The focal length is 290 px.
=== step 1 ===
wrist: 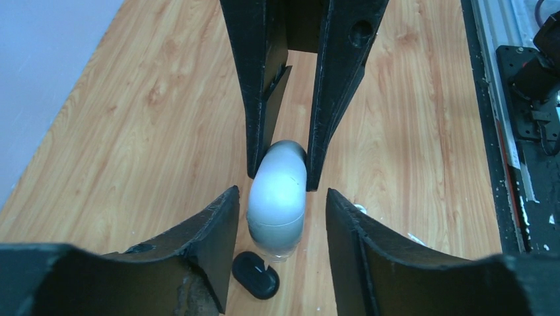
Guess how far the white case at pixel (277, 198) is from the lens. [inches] 4.3
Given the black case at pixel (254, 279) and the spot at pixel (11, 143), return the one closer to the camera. black case at pixel (254, 279)
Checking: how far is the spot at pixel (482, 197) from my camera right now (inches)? 16.2
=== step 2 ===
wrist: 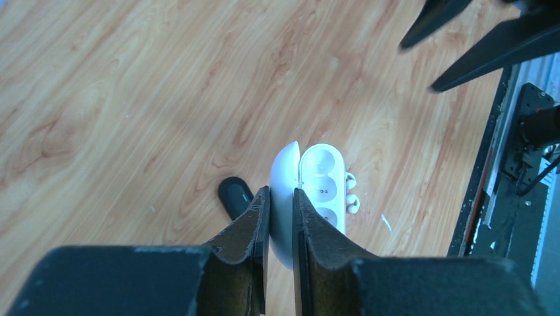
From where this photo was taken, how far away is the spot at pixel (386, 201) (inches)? 17.0
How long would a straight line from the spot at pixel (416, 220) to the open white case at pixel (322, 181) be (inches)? 13.7
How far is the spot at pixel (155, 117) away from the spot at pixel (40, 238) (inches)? 7.4
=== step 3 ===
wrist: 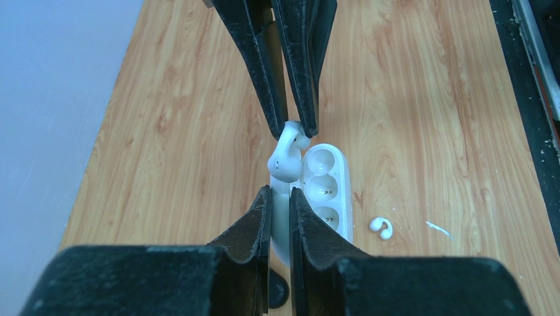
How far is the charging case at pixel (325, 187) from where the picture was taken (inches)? 6.1
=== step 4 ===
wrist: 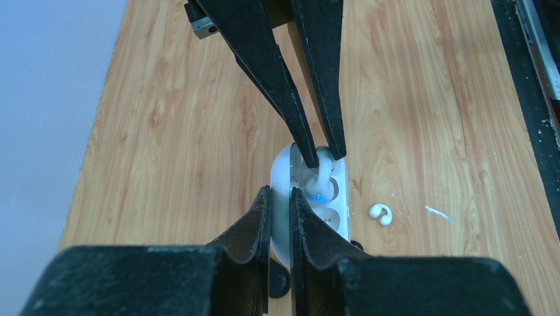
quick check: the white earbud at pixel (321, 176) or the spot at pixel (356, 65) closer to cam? white earbud at pixel (321, 176)
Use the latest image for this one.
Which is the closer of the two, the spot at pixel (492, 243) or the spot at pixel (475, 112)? spot at pixel (492, 243)
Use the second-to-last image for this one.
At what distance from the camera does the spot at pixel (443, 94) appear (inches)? 15.7
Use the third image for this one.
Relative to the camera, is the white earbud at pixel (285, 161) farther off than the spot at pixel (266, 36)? Yes.
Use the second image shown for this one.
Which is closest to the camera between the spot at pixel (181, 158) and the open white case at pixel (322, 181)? open white case at pixel (322, 181)
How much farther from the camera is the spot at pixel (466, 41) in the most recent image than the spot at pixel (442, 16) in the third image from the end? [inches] 8.3
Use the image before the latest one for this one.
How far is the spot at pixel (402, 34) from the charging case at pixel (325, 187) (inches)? 16.1
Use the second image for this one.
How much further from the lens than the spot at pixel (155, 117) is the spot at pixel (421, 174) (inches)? 3.1
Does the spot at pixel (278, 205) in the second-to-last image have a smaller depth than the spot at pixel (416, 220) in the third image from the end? Yes.
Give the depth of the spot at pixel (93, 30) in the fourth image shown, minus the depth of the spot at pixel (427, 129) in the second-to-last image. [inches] 7.5
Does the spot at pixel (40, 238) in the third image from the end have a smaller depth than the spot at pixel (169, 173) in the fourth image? Yes.
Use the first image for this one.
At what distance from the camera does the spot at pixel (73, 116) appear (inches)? 18.7
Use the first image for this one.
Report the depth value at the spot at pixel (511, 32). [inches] 21.6
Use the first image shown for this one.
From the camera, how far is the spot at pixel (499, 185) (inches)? 16.6
